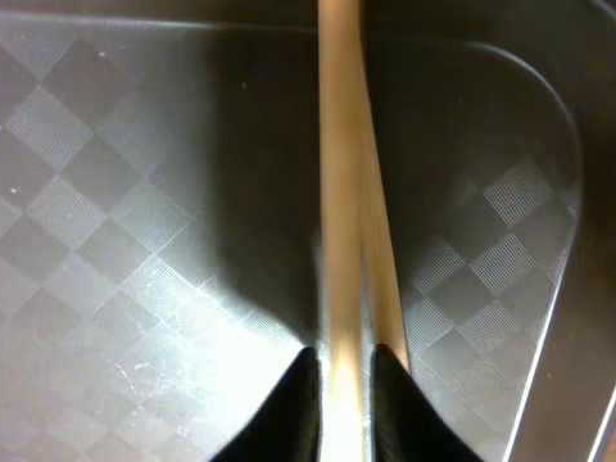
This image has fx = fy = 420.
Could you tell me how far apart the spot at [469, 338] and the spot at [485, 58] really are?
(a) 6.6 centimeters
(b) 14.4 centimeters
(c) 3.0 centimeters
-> (a) 6.6 centimeters
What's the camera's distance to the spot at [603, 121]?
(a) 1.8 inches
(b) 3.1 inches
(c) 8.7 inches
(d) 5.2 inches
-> (b) 3.1 inches
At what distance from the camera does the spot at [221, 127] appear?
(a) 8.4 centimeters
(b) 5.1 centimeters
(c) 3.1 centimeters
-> (a) 8.4 centimeters
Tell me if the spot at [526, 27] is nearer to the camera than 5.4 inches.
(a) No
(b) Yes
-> (b) Yes
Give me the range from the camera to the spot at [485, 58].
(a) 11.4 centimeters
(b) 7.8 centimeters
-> (b) 7.8 centimeters
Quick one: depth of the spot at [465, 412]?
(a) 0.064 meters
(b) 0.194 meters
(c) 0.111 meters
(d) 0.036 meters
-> (c) 0.111 meters
